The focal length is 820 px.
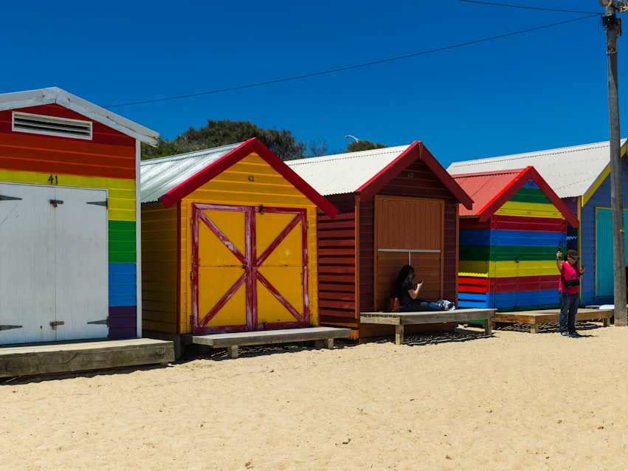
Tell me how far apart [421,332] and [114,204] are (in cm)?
660

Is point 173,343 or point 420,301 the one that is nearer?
point 173,343

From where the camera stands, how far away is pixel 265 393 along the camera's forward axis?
361 inches

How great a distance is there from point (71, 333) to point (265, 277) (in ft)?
10.8

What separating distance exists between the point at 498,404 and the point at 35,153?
21.5 ft

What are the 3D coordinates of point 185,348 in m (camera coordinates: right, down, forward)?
(-1.93, 1.69, 12.28)

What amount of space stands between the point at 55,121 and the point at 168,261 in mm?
2649

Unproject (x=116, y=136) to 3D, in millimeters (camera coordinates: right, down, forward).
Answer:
(-2723, -1362, 11300)

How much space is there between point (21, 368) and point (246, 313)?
398cm

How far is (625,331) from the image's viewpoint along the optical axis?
1624 centimetres

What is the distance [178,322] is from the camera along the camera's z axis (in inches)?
469

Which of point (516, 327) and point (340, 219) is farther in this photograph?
point (516, 327)

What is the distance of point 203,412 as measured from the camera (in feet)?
26.6

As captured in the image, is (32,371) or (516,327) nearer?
(32,371)

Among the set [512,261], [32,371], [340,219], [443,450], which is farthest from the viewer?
[512,261]

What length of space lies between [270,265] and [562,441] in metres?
6.71

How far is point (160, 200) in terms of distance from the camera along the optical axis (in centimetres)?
1172

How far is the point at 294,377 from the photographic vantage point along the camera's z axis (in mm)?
10339

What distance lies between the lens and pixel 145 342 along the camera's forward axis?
10834 mm

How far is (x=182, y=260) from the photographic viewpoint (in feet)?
39.2

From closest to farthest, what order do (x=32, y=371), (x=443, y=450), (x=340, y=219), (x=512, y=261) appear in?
(x=443, y=450) < (x=32, y=371) < (x=340, y=219) < (x=512, y=261)

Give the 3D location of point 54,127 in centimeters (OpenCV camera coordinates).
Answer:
(-341, -142, 1075)

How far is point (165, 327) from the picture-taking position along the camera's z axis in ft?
40.3
